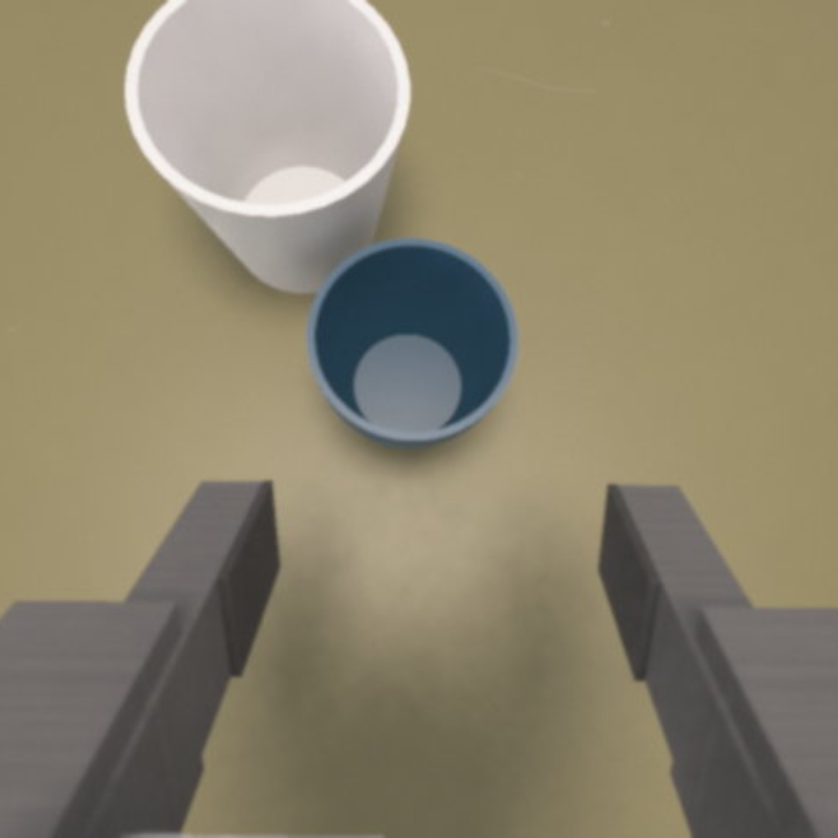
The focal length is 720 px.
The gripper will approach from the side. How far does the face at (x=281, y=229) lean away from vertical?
Approx. 8 degrees
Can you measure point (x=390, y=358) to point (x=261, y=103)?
Approx. 3.9 inches
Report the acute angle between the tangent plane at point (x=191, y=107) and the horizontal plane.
Approx. 82 degrees
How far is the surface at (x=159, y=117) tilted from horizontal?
Approx. 82 degrees
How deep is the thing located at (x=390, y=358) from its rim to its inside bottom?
Approx. 2.3 inches
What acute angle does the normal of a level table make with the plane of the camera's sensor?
Approx. 78 degrees
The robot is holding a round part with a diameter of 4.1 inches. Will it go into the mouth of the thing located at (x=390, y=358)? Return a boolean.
False
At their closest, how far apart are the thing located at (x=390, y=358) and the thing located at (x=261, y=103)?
Approx. 0.4 inches
